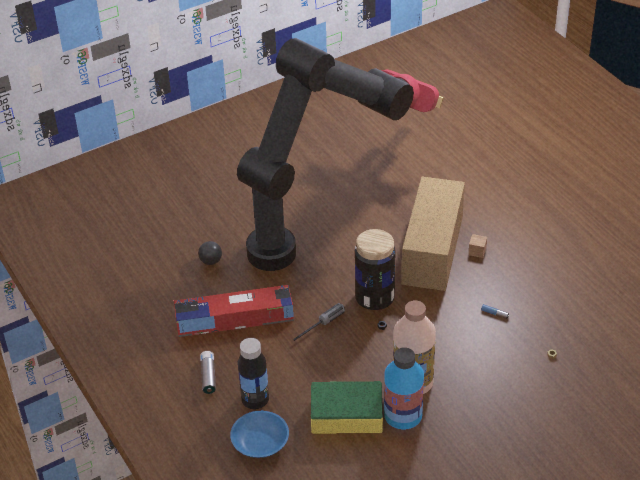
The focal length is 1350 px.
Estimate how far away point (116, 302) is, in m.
2.196
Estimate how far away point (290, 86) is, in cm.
207.9
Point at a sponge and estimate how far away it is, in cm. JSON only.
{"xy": [346, 407], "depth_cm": 197.3}
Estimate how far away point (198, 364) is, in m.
2.094
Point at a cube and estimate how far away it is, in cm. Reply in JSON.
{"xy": [477, 246], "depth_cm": 223.4}
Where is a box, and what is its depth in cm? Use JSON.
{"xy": [233, 310], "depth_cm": 212.3}
